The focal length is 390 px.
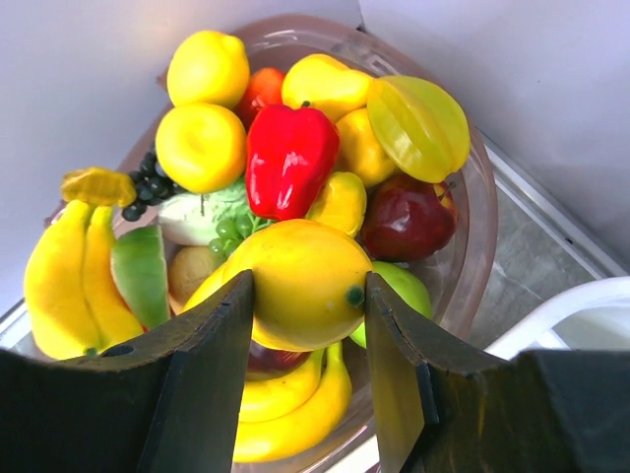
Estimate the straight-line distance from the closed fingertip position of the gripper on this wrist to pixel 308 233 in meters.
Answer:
0.02

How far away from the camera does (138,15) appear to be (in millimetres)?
322

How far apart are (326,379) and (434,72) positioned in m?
0.33

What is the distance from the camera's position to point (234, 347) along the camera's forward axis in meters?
0.11

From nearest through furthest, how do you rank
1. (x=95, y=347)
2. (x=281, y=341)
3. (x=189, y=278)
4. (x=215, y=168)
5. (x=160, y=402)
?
1. (x=160, y=402)
2. (x=281, y=341)
3. (x=95, y=347)
4. (x=215, y=168)
5. (x=189, y=278)

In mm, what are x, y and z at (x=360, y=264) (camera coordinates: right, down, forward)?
(15, 12, 150)

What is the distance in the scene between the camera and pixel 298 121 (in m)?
0.29

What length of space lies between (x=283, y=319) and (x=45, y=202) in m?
0.41

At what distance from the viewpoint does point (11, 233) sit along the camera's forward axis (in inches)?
16.84

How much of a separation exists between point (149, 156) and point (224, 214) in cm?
9.1

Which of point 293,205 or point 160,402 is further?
point 293,205

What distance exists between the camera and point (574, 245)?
38.3 cm

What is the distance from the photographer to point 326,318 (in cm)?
14.2

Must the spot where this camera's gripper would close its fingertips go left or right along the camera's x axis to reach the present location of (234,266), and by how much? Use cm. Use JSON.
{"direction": "left", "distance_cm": 3.0}

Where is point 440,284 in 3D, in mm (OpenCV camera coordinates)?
(116, 49, 381)

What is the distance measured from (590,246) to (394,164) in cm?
22.2

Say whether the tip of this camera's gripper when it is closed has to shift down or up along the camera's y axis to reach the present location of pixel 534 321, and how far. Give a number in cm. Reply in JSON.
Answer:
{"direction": "down", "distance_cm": 3.1}

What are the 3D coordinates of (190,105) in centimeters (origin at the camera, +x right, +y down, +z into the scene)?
(-10.6, -10.3, 30.8)

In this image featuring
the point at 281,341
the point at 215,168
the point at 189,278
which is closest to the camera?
the point at 281,341

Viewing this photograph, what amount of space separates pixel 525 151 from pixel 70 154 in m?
0.46

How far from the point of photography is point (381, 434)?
104 mm

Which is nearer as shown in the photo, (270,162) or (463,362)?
(463,362)

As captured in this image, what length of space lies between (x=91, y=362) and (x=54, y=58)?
344 mm

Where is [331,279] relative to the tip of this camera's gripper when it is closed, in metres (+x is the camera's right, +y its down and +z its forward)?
(0.008, -0.002, -0.008)

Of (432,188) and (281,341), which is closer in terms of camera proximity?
(281,341)

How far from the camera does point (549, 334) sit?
26.0 cm

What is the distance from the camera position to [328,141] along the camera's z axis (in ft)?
0.95
